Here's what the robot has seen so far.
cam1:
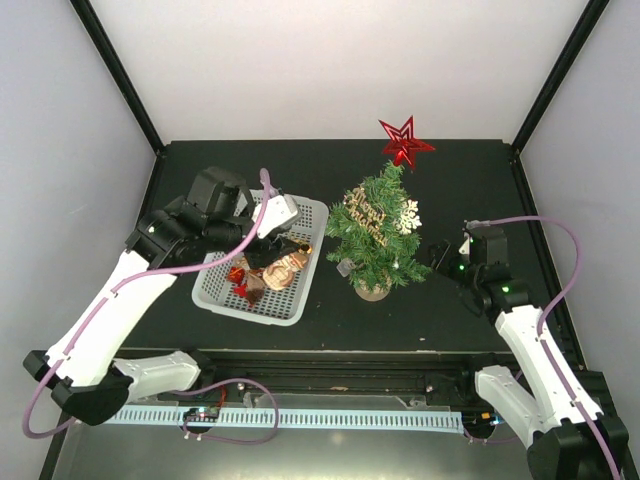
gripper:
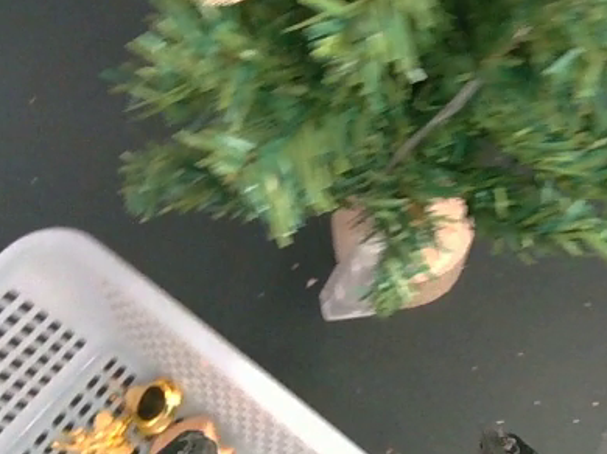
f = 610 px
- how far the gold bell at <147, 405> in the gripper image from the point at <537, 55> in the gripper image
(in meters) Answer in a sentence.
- Between the gold bell at <147, 405> in the gripper image and the point at <537, 55> in the gripper image, the distance is 0.330 meters.
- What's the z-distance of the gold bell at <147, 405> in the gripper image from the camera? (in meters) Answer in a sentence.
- Seen from the camera, the gold bell at <147, 405> in the gripper image lies at a depth of 0.400 meters.
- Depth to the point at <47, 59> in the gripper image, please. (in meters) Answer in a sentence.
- The range from the camera to the point at <47, 59> in the gripper image is 0.565 meters.
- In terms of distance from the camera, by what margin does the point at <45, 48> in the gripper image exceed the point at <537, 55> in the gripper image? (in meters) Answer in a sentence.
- From the viewpoint, the point at <45, 48> in the gripper image is farther than the point at <537, 55> in the gripper image by approximately 0.405 meters.
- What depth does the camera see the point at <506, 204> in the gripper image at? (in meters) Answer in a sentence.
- Along the camera's viewing axis, the point at <506, 204> in the gripper image is 0.230 meters out.
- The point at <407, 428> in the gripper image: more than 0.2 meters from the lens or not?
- Yes
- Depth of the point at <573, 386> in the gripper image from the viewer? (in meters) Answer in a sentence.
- The camera is separated from the point at <573, 386> in the gripper image by 0.395 meters.
